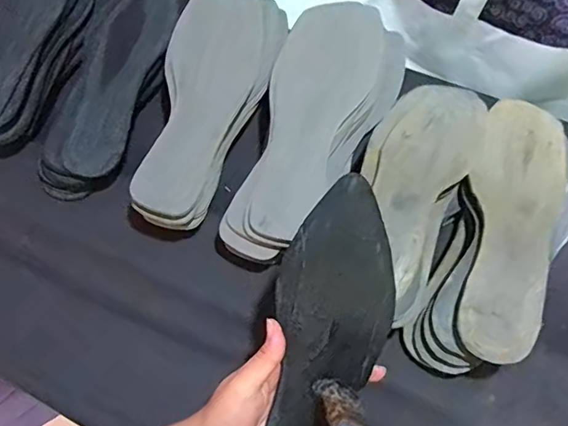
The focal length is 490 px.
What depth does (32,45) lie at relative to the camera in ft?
1.575

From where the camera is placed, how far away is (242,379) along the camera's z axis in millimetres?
335

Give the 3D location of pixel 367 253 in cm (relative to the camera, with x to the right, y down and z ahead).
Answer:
(5.4, 2.8, 33.8)

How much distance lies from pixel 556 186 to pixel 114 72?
0.434 m

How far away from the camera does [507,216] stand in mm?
444

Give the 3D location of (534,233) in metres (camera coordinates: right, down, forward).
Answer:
(0.205, 0.019, 0.435)

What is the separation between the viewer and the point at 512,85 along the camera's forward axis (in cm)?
74.0

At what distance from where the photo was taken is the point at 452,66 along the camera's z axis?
2.464 ft

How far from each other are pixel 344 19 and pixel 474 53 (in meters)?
0.312

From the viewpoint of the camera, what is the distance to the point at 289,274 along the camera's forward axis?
1.119ft

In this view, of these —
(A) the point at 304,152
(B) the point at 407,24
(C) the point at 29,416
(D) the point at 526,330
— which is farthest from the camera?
(C) the point at 29,416

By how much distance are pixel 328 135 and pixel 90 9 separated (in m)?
0.309

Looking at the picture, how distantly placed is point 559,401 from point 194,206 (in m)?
0.341

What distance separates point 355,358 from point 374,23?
0.315 meters

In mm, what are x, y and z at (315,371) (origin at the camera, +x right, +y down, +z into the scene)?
(21, 113, 347)

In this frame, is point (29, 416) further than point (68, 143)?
Yes

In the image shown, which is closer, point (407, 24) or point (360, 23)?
point (360, 23)

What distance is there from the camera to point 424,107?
47.7cm

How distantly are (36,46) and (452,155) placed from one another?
41.6cm

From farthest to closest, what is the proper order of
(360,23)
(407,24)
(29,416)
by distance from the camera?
(29,416), (407,24), (360,23)

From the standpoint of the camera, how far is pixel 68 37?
51.5 cm

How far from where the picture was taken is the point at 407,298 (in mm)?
392

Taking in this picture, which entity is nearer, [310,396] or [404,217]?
[310,396]
